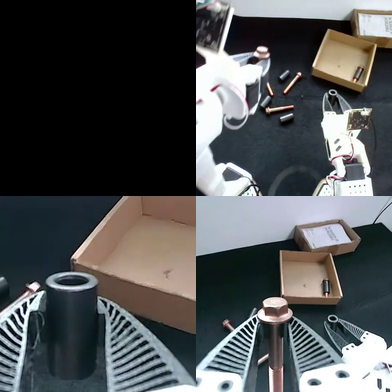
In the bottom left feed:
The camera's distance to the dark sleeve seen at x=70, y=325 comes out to five inches.
